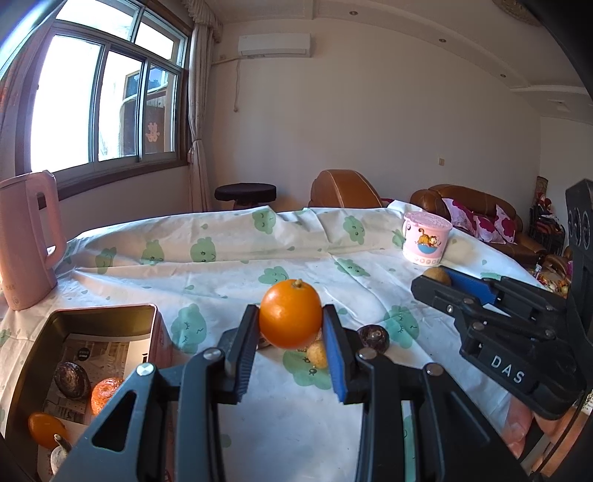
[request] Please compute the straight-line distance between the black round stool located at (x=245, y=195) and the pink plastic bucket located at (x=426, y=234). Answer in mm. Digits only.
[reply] 1784
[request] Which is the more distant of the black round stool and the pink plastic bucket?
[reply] black round stool
